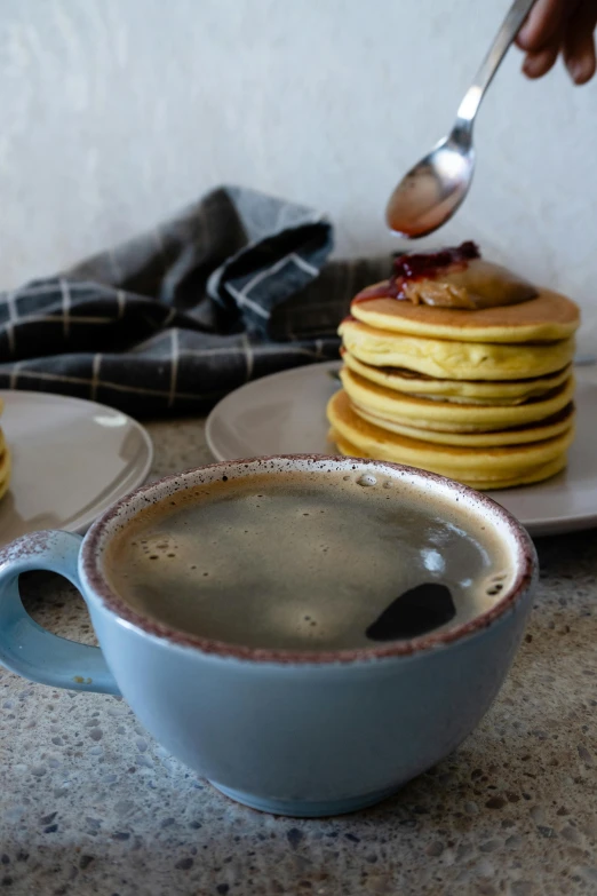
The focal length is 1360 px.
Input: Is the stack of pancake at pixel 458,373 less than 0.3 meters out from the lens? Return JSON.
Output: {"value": false}
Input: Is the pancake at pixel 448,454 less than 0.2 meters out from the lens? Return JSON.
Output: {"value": false}
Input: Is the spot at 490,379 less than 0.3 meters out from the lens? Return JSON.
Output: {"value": false}
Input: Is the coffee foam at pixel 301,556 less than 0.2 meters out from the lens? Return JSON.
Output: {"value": false}
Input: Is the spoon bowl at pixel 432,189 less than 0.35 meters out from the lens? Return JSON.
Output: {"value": false}
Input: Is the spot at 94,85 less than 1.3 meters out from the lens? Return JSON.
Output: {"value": true}
